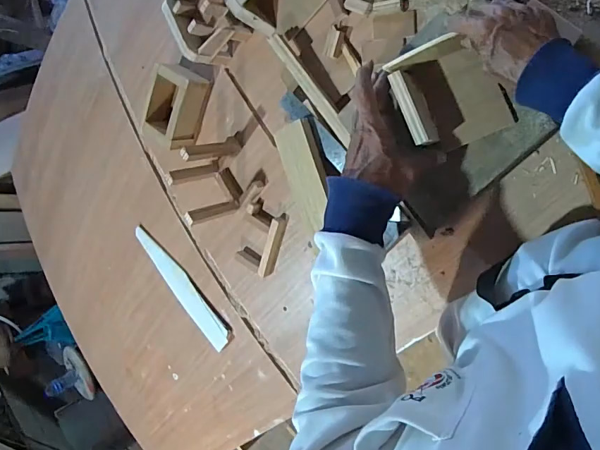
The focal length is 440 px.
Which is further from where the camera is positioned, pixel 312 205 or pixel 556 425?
pixel 312 205

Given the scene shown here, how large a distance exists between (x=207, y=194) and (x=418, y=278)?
0.38 meters

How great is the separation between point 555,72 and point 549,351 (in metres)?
0.22

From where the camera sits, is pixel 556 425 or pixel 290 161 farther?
pixel 290 161

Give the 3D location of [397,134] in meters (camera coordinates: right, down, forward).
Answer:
(0.097, -0.093, 0.432)

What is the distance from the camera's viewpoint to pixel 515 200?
0.46m

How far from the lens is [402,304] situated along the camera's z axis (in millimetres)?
565

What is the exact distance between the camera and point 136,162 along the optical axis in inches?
33.95

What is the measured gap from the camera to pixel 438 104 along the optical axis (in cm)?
44.1

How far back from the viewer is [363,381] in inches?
14.93

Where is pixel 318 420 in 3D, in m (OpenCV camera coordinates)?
(0.008, 0.169, 0.355)

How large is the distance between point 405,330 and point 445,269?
0.359 feet

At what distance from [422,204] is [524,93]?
0.657 ft

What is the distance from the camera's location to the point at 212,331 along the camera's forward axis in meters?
0.79

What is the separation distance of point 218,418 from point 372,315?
0.63m

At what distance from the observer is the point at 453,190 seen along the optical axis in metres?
0.46

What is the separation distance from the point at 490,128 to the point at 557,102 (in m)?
0.13

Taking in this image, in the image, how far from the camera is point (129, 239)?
0.93 m

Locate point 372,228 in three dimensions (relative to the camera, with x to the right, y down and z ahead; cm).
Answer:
(6.9, 0.4, 40.9)

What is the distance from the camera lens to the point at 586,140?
0.28m
